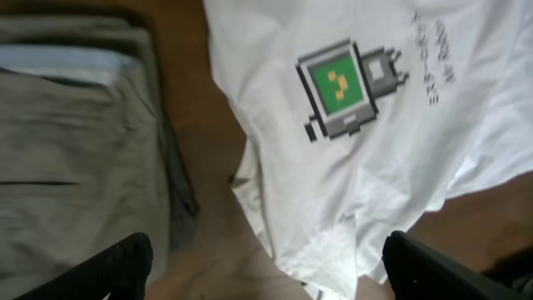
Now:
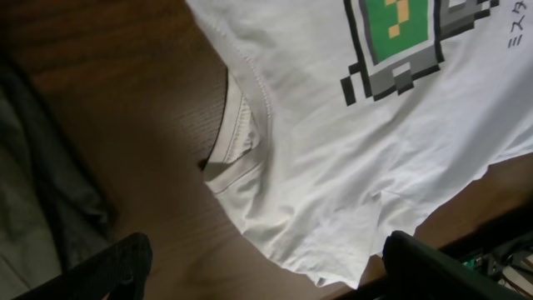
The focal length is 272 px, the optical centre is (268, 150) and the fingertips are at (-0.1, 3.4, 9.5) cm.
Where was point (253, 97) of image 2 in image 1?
[249, 135]
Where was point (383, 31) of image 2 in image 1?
[331, 94]
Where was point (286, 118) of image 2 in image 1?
[268, 149]
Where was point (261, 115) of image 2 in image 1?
[258, 147]
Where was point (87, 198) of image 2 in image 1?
[186, 192]
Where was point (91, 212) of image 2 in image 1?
[187, 202]
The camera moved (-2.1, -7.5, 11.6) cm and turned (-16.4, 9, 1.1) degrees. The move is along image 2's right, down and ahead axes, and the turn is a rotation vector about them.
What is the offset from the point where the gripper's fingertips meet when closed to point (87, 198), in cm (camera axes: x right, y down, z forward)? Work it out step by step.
Same point in image 1: (186, 192)
Lens distortion: small
With the camera's turn undone = (186, 192) rotated by (16.4, -9, -1.1) degrees = (137, 116)
Disparity in y = 116 - 198 = -82 px
Pixels from centre = 116 - 150 = -34 px
Depth = (focal length * move down - pixels from centre * move ahead) / disparity = (272 * (-7.5) - (-34) * 11.6) / (-82) = (-2040 - (-394.4)) / (-82) = -1645.6 / (-82) = 20.1 cm
Right of the camera ≈ -13.6 cm
Down from the camera ≈ 3.6 cm
From the fingertips = (right, down, depth) - fingertips = (-13.6, 3.6, 20.1) - (-0.1, 3.4, 9.5) = (-13.5, 0.2, 10.6) cm
Between the fingers? no
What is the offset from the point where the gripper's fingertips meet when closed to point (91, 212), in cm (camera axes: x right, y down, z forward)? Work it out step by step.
Same point in image 1: (187, 202)
Lens distortion: small
With the camera's turn undone = (187, 202) rotated by (16.4, -9, -1.1) degrees = (139, 126)
Disparity in y = 126 - 212 = -86 px
Pixels from centre = 126 - 150 = -24 px
Depth = (focal length * move down - pixels from centre * move ahead) / disparity = (272 * (-7.5) - (-24) * 11.6) / (-86) = (-2040 - (-278.4)) / (-86) = -1761.6 / (-86) = 20.5 cm
Right of the camera ≈ -13.6 cm
Down from the camera ≈ 4.8 cm
From the fingertips = (right, down, depth) - fingertips = (-13.6, 4.8, 20.5) - (-0.1, 3.4, 9.5) = (-13.5, 1.4, 11.0) cm
Between the fingers? no
